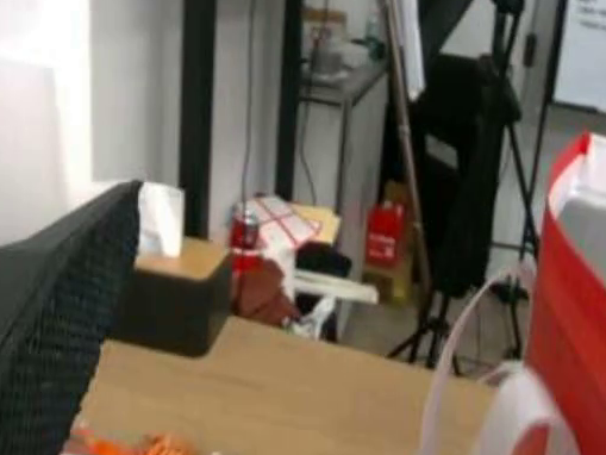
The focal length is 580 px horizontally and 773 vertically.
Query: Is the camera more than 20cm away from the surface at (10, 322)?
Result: no
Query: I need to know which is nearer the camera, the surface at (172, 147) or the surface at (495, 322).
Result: It looks like the surface at (172, 147) is nearer.
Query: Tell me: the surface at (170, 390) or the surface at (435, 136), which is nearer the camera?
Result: Pretty sure it's the surface at (170, 390).
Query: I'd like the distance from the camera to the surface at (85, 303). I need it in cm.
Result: It's roughly 9.7cm from the lens.
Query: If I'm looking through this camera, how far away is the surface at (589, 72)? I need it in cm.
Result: That's 225.7cm.
